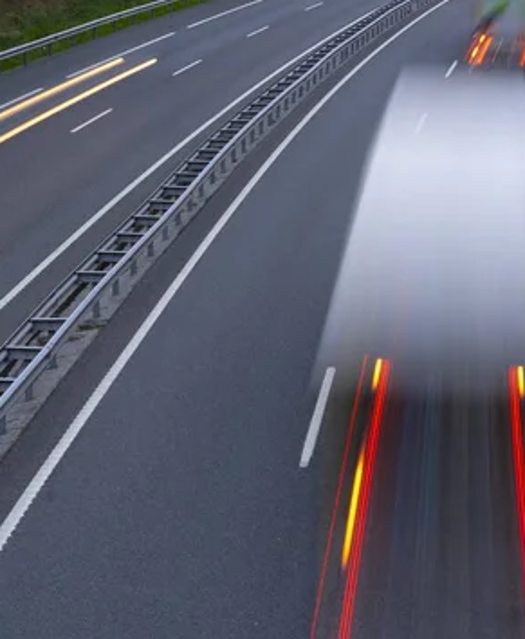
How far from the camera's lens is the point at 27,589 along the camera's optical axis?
1167 cm

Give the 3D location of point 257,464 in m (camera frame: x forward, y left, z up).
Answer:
(14.11, 0.06, -1.58)

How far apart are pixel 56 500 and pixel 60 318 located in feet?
15.7

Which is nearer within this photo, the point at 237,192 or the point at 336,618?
the point at 336,618

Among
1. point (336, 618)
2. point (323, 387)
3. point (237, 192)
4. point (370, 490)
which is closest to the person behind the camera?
point (336, 618)

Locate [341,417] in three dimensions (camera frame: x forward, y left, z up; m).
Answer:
(15.21, -0.93, -1.15)

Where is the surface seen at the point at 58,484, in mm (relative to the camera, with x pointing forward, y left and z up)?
(13696, 2152, -1742)

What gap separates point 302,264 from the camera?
21.1 m

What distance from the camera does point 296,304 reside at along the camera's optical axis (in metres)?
19.2

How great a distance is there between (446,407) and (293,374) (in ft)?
7.78

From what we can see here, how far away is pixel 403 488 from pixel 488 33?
27014 millimetres

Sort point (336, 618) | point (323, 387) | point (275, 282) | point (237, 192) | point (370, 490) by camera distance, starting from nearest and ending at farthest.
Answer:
point (336, 618), point (370, 490), point (323, 387), point (275, 282), point (237, 192)

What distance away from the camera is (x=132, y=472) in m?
14.0

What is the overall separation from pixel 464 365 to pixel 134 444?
150 inches

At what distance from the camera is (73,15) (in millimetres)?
50713

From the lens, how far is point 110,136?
31067 mm

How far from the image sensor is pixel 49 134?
3109 cm

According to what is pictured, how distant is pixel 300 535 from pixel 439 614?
6.09ft

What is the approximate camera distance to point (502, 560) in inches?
477

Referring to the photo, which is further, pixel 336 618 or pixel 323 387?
pixel 323 387

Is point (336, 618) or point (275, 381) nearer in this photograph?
point (336, 618)

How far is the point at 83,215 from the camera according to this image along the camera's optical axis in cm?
2442

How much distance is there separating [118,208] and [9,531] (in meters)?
13.0
